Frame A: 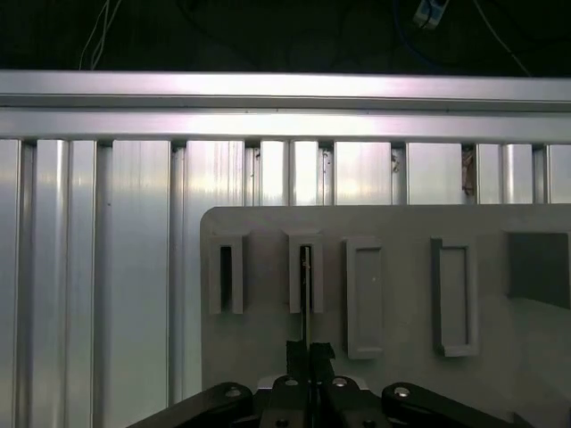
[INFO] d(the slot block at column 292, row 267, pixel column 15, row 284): 147 mm.
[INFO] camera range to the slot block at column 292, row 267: 162 mm.
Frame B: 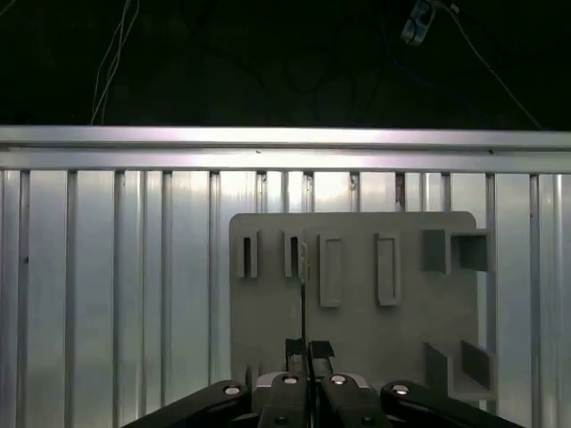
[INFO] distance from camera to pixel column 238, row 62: 1128 mm.
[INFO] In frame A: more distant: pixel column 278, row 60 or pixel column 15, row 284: Pixel column 278, row 60.
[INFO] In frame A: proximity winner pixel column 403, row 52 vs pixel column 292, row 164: Pixel column 292, row 164.
